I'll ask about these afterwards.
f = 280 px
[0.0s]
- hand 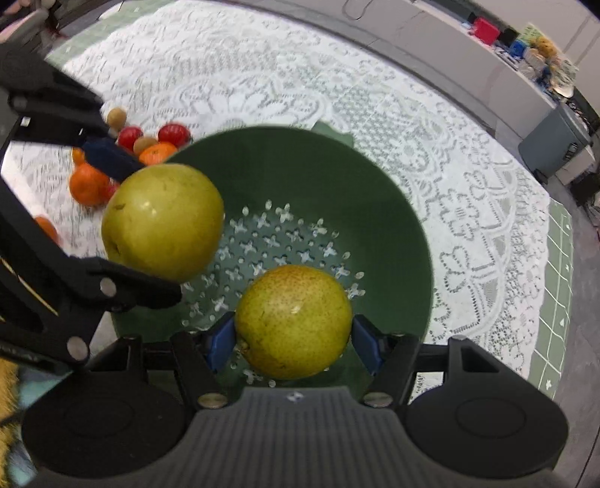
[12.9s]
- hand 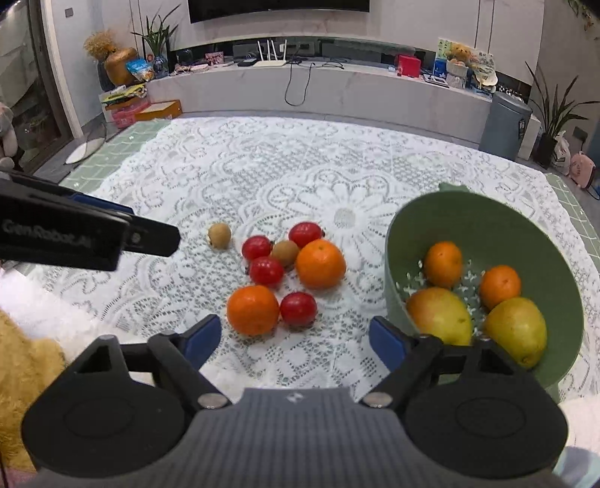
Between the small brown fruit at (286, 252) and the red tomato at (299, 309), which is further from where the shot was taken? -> small brown fruit
